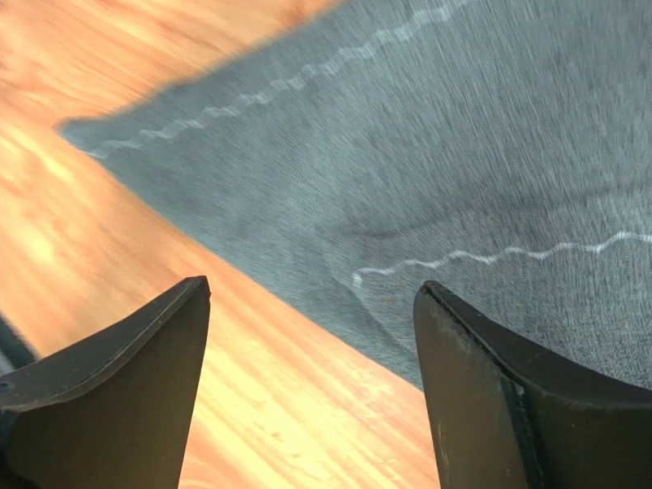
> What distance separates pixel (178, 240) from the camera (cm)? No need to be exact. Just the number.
33
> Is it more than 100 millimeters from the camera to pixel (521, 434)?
no
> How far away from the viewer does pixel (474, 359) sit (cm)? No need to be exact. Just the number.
9
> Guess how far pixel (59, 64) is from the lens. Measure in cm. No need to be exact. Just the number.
40
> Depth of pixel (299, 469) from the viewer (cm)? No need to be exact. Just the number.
28
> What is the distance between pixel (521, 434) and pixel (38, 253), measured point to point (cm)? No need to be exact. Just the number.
40
